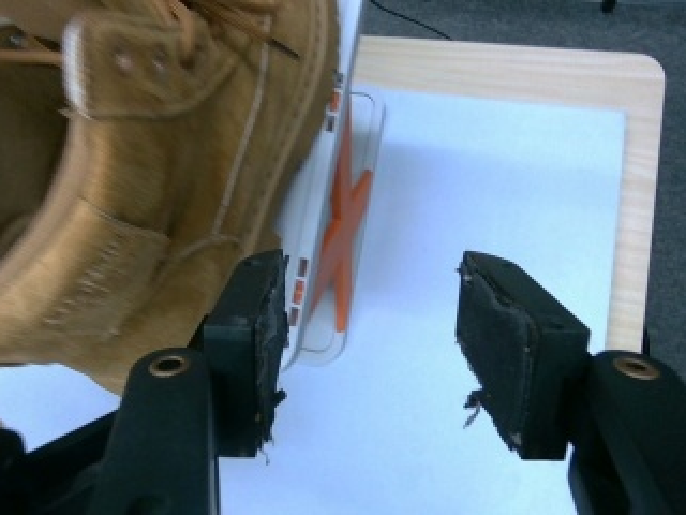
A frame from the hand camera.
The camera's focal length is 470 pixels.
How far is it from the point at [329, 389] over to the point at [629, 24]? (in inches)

Roughly 44.5 inches in a straight line.

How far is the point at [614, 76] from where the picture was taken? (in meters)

That's 0.418 meters.

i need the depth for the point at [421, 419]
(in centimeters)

The camera is 39.0 centimeters from the point at [421, 419].

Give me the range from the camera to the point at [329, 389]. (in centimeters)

It's 40.5 centimeters away.

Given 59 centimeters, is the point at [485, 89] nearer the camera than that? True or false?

True.

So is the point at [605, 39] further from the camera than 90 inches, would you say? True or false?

False.

